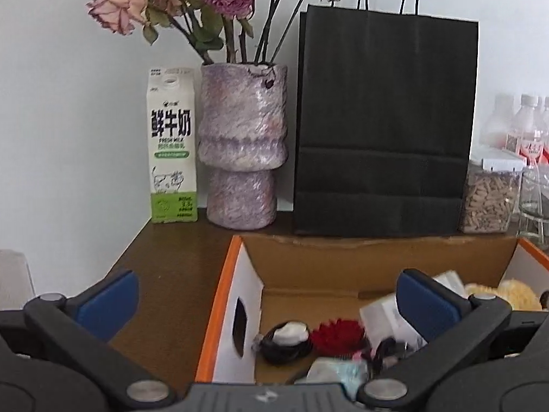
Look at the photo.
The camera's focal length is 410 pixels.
Looking at the picture, would you say the milk carton seen at (x=170, y=87) is left or right of the black paper bag seen at (x=387, y=84)?
Answer: Left.
The milk carton seen at (x=170, y=87) wider than 4 centimetres? Yes or no?
Answer: Yes.
Which horizontal direction does the milk carton seen at (x=170, y=87) take toward the cardboard box seen at (x=272, y=278) in this image, right or left?
Answer: Right.
To place the black paper bag seen at (x=387, y=84) at the cardboard box seen at (x=272, y=278), would a person move it down or up in the picture?
Answer: Down.
When the purple vase is moved to the black paper bag seen at (x=387, y=84), does it go right or left in the photo?
Answer: Right.
